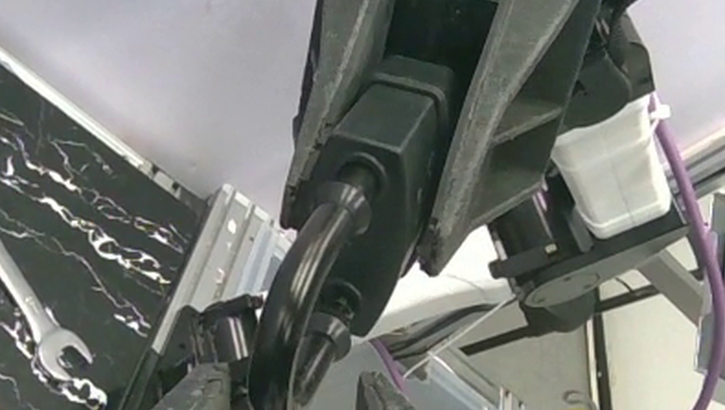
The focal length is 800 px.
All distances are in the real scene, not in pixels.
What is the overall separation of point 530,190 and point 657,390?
304.0 centimetres

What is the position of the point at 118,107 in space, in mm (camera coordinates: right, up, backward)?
(-267, 105, -864)

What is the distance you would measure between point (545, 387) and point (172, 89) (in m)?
2.291

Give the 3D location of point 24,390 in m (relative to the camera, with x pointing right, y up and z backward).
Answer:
(-0.272, -0.149, -0.610)

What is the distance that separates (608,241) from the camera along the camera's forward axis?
567 millimetres

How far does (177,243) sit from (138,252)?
0.057 metres

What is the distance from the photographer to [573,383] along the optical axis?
300.9 cm

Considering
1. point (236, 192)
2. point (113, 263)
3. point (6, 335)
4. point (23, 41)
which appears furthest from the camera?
point (236, 192)

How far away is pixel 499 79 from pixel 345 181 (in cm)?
4.9

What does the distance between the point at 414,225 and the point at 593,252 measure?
41.3cm

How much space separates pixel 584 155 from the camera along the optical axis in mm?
469

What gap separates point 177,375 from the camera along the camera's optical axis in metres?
0.707

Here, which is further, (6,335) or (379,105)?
(6,335)

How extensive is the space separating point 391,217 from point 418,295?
1.425 ft

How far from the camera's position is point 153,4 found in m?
0.782

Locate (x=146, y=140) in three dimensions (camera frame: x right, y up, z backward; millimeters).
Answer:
(-243, 71, -888)

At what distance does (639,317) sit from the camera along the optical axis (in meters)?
3.348

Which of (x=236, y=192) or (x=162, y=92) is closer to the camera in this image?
(x=162, y=92)

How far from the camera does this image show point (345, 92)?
199 millimetres

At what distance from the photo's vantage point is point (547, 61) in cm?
22.9

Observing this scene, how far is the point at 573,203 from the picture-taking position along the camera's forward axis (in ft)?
1.921

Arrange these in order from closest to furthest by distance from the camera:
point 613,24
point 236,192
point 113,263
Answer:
1. point 613,24
2. point 113,263
3. point 236,192

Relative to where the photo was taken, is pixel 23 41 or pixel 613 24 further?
pixel 23 41
